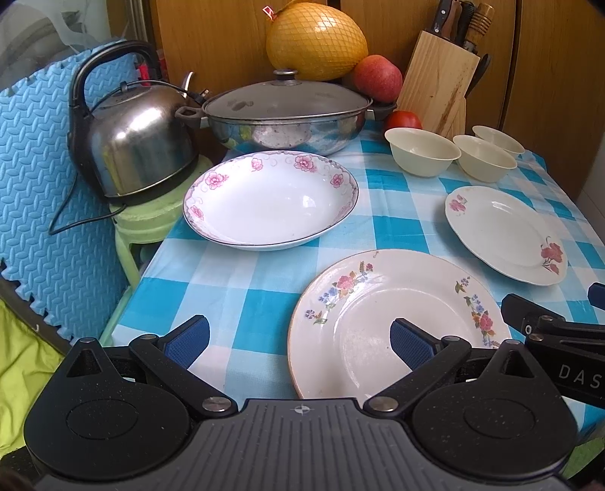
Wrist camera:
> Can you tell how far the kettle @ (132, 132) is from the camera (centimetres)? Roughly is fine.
37
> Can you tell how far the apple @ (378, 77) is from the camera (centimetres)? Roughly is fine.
36
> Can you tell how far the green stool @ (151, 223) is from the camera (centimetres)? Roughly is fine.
43
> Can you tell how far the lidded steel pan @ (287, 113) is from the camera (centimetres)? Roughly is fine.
32
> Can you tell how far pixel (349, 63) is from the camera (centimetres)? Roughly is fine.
37
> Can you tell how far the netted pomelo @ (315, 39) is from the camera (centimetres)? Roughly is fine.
32
